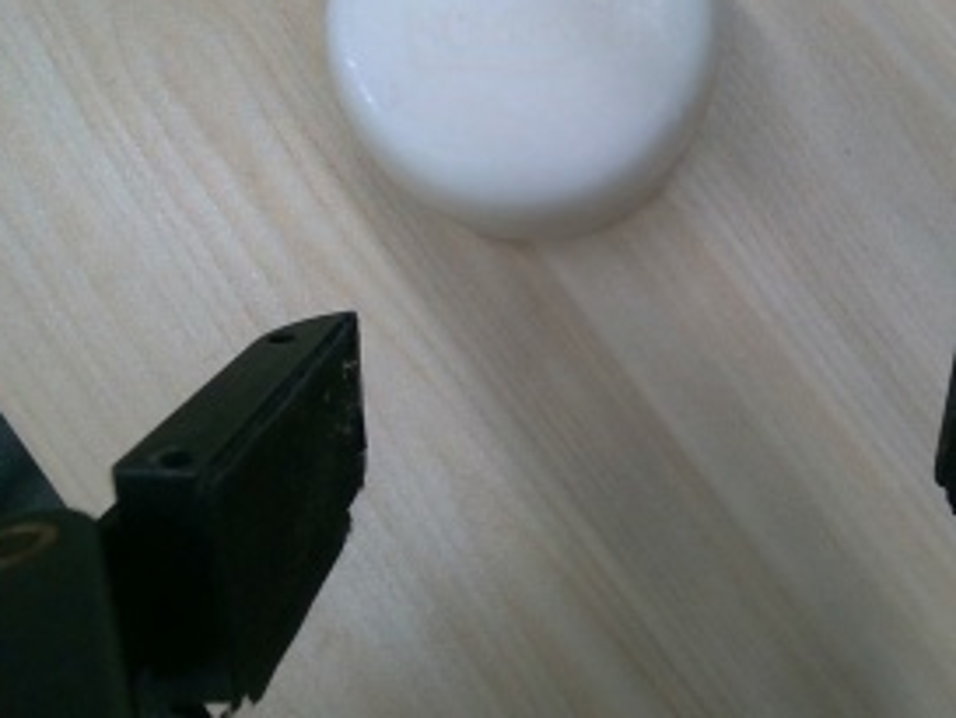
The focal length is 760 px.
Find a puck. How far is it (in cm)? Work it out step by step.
Pixel: (523, 40)
Endpoints: (330, 59), (712, 59)
Size in pixels = 712 - 330 = 382 px
True size ~ 6.0 cm
Depth = focal length * true size / size in pixels = 760 * 6.0 / 382 = 11.9 cm
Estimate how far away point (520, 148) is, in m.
0.118
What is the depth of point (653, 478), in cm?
15.1
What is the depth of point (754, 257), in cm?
15.3
